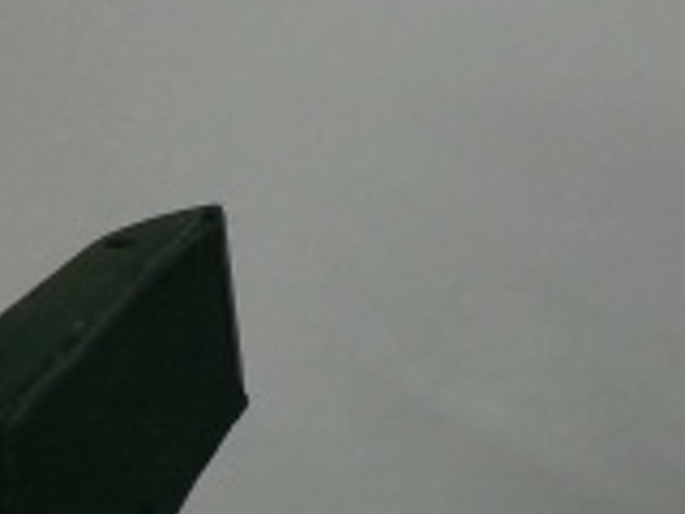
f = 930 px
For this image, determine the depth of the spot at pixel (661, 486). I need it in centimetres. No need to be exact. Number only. 13
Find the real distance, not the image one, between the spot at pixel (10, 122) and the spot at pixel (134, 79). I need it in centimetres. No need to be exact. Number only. 2
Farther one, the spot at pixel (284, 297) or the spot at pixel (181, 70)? spot at pixel (181, 70)
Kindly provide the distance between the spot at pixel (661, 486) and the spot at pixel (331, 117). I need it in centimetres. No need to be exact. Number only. 9
